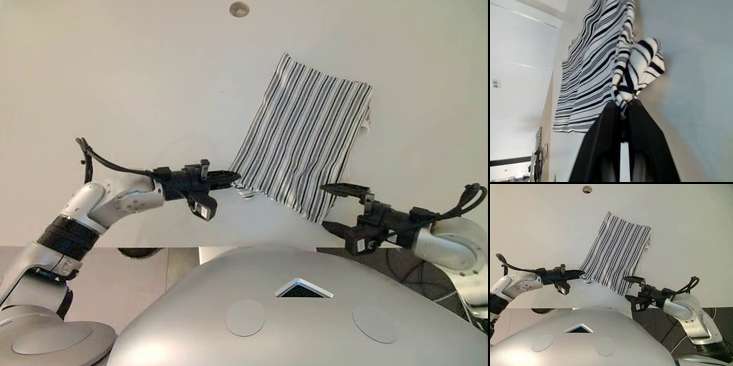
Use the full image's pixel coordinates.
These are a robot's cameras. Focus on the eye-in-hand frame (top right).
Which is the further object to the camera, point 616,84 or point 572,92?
point 572,92

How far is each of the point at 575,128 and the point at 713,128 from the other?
204 millimetres

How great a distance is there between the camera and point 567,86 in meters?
0.327

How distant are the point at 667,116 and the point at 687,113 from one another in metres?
0.014

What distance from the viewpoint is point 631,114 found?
6.8cm

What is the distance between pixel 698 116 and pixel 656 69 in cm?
4.4

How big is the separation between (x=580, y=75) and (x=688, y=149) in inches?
8.67

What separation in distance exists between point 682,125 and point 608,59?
0.403 ft

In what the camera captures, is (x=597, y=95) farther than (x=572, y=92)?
No

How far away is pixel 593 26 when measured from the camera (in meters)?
0.209

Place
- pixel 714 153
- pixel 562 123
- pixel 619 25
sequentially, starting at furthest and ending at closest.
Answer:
pixel 562 123 → pixel 619 25 → pixel 714 153

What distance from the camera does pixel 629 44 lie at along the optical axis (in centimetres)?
11.0

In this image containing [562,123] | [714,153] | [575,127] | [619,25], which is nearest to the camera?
[714,153]

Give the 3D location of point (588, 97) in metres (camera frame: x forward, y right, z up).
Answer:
(0.188, -0.044, 0.000)

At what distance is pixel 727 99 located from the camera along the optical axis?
6.9cm

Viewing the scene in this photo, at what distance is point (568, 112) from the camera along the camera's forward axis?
27.2 centimetres

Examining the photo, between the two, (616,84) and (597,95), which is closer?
(616,84)

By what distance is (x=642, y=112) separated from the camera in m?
0.069

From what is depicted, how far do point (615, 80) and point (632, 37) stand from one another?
67 mm

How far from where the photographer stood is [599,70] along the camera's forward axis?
17.5 cm

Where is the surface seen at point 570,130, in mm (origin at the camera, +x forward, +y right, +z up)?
(243, -96, -70)

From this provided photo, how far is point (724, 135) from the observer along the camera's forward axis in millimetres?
68

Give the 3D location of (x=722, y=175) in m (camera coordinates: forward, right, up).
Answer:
(0.066, 0.063, -0.046)
